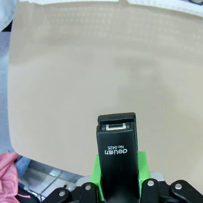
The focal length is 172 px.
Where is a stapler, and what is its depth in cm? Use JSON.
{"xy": [117, 176], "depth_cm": 12.1}
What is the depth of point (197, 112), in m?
0.338
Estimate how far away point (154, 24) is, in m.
0.308
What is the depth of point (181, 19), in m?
0.291
